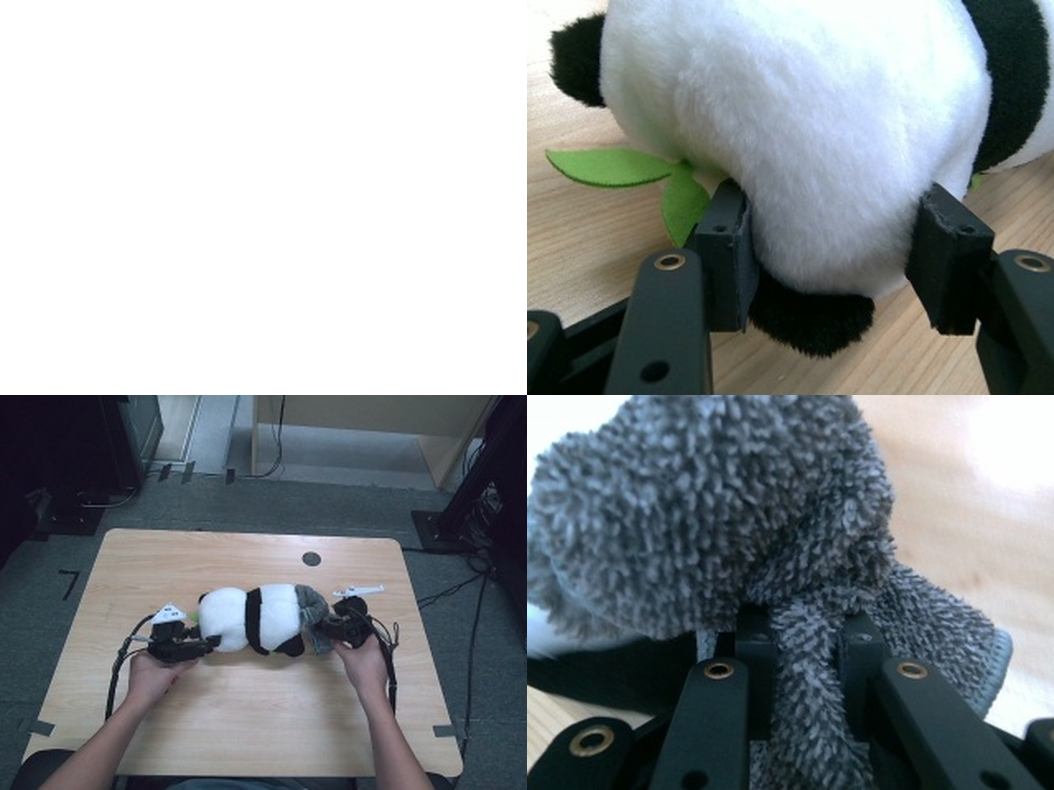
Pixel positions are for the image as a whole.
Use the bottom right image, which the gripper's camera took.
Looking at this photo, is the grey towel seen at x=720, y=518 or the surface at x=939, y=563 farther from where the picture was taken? surface at x=939, y=563
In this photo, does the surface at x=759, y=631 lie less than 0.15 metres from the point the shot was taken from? Yes
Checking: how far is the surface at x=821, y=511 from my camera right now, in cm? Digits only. 8.3
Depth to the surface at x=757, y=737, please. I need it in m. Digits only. 0.078
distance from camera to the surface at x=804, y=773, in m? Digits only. 0.073
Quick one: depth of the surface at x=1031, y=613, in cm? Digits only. 16.5
